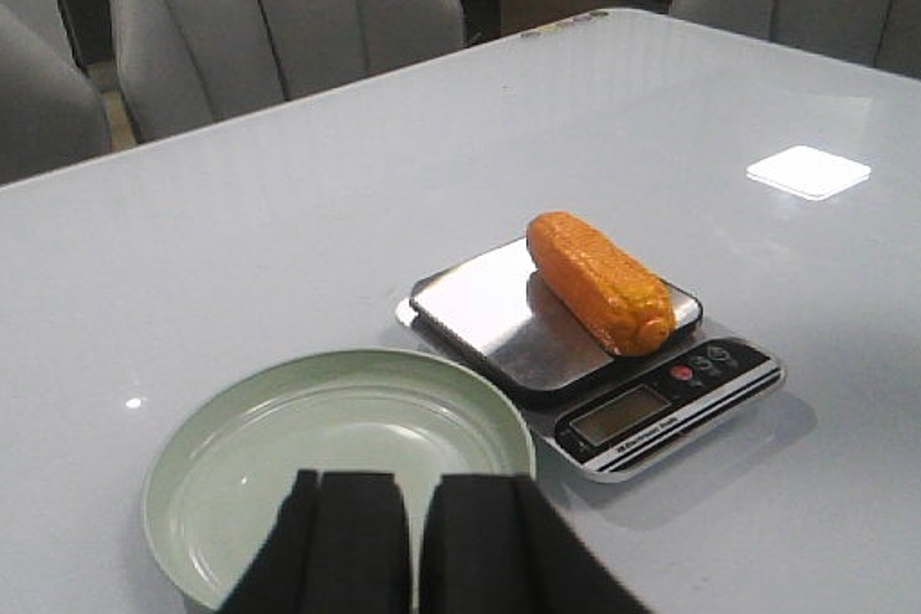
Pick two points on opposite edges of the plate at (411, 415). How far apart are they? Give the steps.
True size ≈ 19.6 cm
Opposite edges: (144, 511), (520, 417)
Size in the image = √((520 − 144)² + (511 − 417)²) = 388 px
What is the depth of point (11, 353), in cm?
60.8
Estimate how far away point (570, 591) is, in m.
0.09
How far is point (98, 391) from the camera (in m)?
0.56
